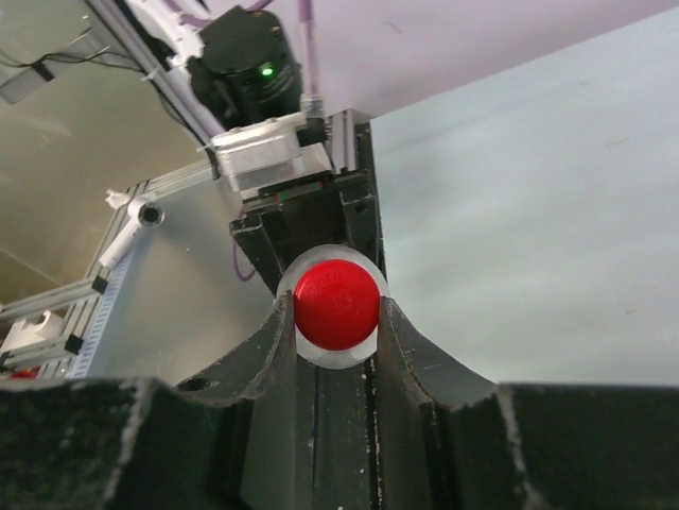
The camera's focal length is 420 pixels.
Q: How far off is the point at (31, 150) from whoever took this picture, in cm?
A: 98.7cm from the camera.
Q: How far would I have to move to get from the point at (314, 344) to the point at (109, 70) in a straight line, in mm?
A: Straight line: 884mm.
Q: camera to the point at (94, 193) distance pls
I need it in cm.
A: The depth is 108.1cm.
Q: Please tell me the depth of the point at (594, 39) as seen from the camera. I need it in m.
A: Close to 0.654m.
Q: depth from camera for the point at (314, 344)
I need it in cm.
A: That's 13.6cm.
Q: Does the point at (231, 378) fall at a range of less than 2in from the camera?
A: Nope
